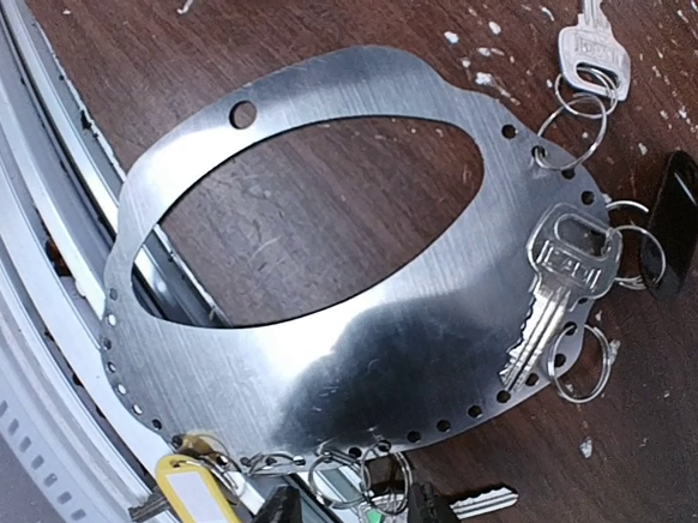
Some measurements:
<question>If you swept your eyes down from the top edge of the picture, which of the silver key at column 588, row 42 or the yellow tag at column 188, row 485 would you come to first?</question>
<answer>the silver key</answer>
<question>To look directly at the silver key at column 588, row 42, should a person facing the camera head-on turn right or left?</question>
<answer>left</answer>
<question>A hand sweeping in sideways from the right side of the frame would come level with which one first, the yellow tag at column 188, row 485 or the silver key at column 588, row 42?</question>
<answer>the silver key</answer>
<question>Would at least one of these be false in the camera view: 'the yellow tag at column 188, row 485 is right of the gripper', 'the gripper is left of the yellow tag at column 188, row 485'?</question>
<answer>yes</answer>
